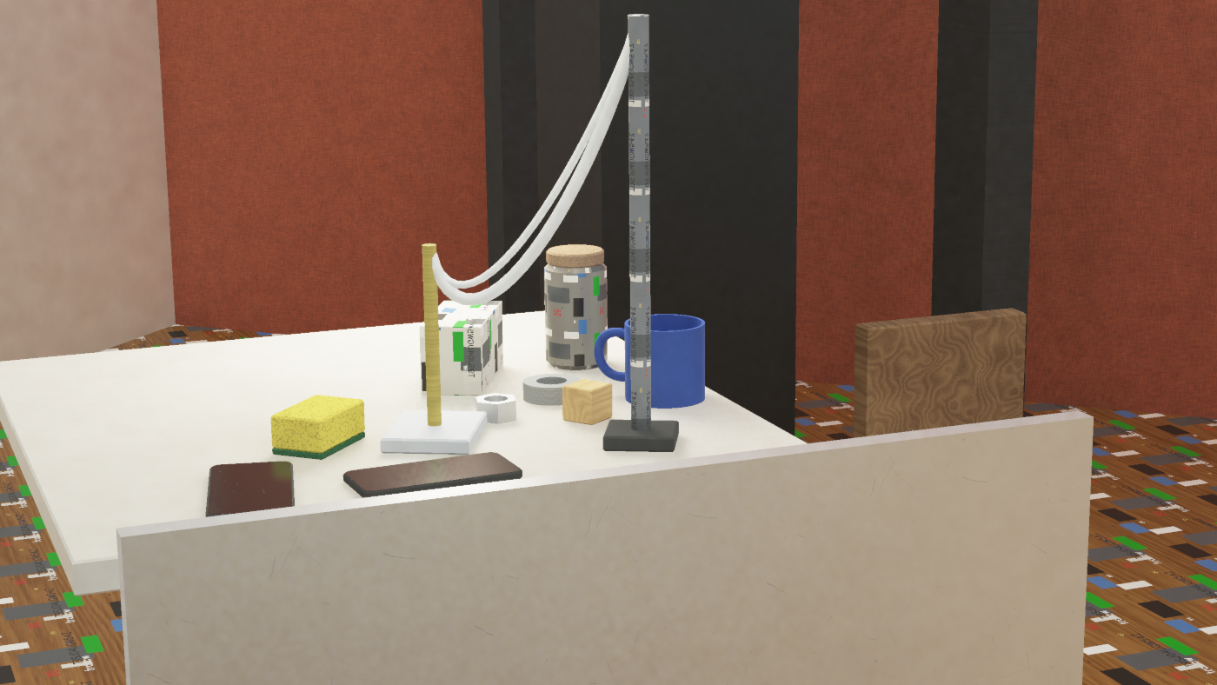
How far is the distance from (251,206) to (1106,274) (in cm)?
213.0

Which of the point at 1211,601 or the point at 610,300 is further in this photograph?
the point at 610,300

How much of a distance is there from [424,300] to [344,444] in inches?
6.24

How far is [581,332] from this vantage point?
90.77 inches

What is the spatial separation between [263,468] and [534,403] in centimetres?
34.7

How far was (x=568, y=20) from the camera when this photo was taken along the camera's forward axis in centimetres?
382.0

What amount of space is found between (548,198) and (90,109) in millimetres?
3350

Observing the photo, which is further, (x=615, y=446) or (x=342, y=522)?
(x=615, y=446)

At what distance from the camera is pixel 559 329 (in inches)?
90.92

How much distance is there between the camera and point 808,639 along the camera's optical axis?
1538 mm

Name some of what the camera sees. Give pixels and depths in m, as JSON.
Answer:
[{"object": "box", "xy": [467, 347], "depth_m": 2.206}, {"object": "phone", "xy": [249, 488], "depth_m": 1.876}]

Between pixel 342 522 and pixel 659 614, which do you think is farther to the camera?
pixel 659 614

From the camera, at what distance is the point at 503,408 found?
2.108 metres

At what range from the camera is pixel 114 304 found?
523.8 centimetres

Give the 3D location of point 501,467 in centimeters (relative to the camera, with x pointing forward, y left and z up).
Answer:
(193.1, 9.8, -11.4)

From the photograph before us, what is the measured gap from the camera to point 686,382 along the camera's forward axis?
2.158 m

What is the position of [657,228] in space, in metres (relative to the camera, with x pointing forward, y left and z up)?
(3.801, -0.088, 0.206)

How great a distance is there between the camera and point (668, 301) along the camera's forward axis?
3.840 metres
